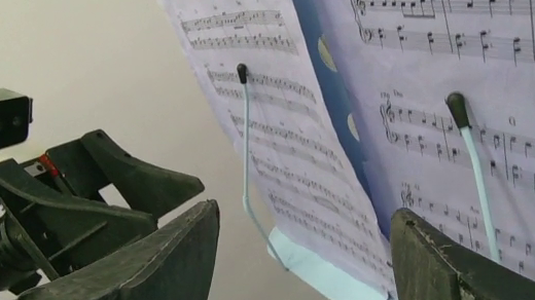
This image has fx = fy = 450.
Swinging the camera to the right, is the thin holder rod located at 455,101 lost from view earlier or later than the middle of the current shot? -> Later
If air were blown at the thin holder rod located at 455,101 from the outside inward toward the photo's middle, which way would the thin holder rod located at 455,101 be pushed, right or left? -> Left
